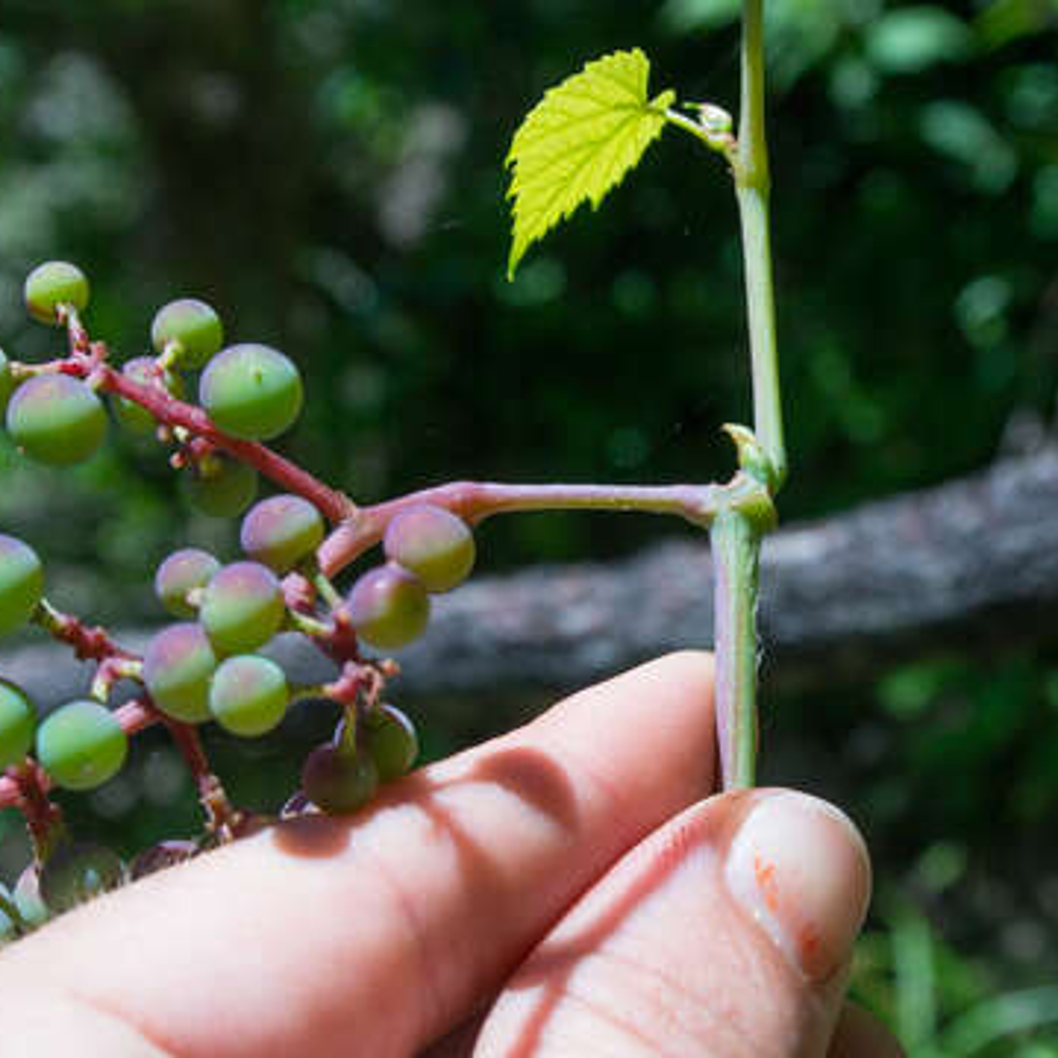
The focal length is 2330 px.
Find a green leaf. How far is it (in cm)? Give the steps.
Location: (580, 145)
Opposite edges: (509, 277), (648, 60)
Size in pixels = √((648 − 509)² + (277 − 60)²) = 258 px
Physical size ≈ 2.4 cm
Depth = focal length × physical size ÷ size in pixels = 2330 × 2.4 ÷ 258 = 21.7 cm
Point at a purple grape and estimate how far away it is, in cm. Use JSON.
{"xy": [180, 671], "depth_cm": 18.6}
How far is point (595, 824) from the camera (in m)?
0.23
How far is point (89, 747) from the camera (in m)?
0.19
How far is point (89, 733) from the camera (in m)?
0.19
